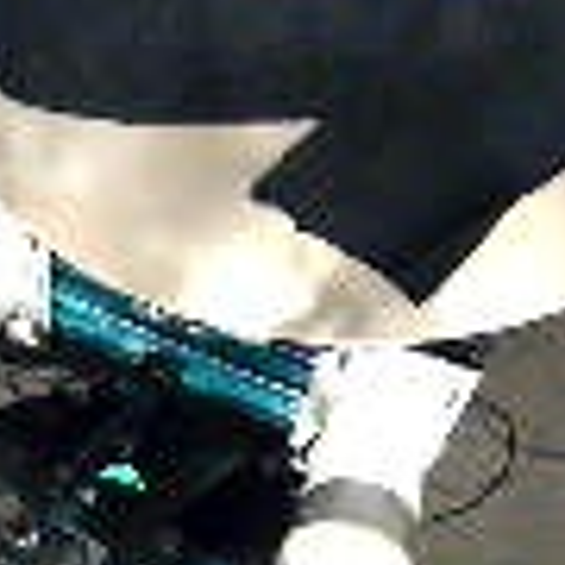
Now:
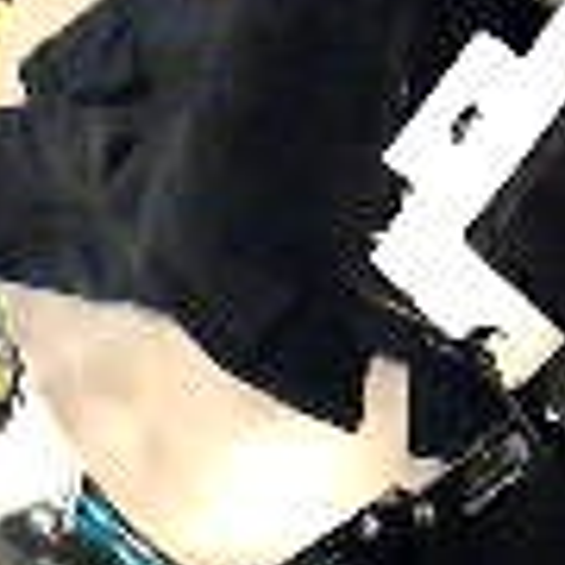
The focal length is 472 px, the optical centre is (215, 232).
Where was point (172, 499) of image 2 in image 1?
[130, 241]
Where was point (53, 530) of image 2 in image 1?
[32, 334]
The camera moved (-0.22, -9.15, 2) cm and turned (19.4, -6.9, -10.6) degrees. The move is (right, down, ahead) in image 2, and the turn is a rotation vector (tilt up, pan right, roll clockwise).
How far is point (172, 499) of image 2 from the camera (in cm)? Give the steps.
Same point in image 1: (130, 241)
Lens distortion: too large to triangulate
Depth by eye ≈ 36.4 cm
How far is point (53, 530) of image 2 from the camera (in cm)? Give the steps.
Same point in image 1: (32, 334)
Lens distortion: too large to triangulate
Depth by eye ≈ 51.9 cm
